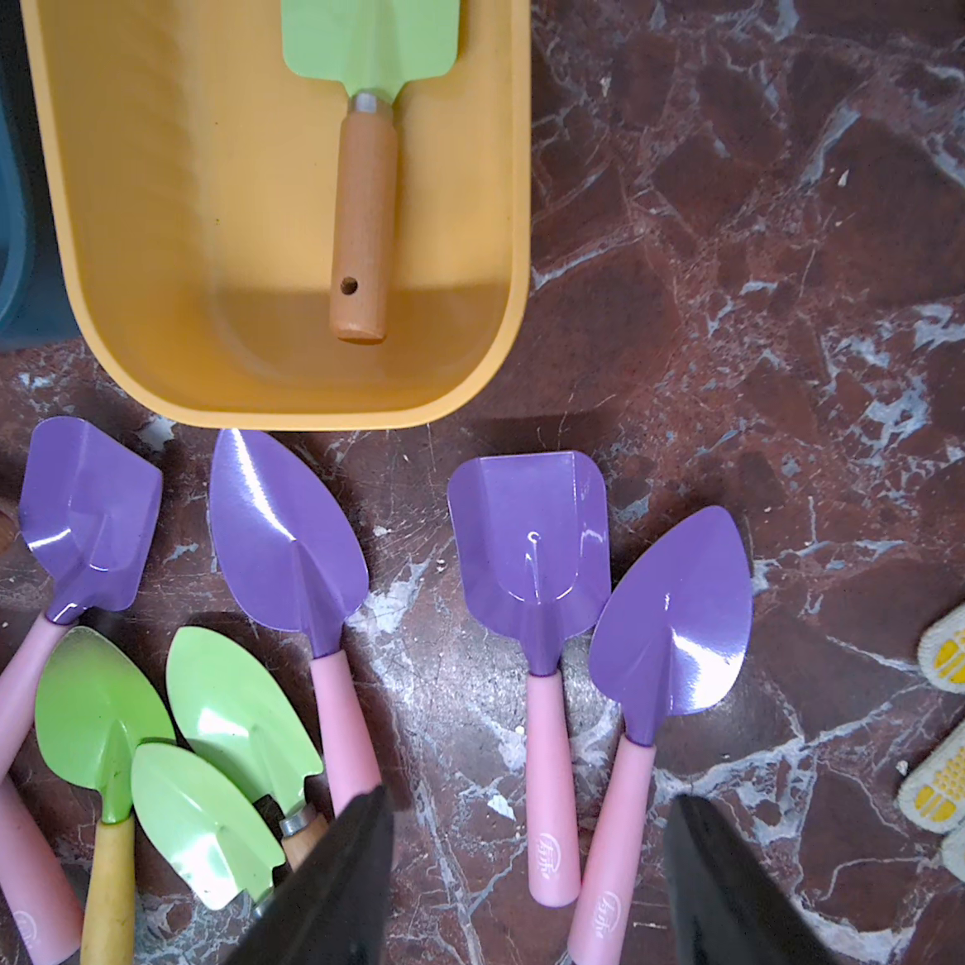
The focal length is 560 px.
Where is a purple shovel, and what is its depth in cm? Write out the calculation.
Pixel: (530, 522)
Endpoints: (523, 454), (558, 905)
Apparent span = sqrt((558 - 523)**2 + (905 - 454)**2) = 452 px
Actual span ~ 19.9 cm
Distance = focal length * actual span / apparent span = 560 * 19.9 / 452 = 24.7 cm
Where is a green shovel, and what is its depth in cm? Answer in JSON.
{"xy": [100, 708], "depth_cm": 29.8}
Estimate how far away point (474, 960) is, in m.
0.32
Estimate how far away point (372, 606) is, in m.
0.28
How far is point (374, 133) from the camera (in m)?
0.22
